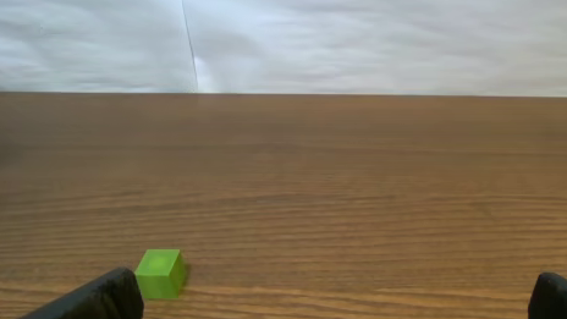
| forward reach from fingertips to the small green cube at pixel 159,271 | 5.7 inches |
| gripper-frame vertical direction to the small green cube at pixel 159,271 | Down |
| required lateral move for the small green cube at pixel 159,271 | Left |
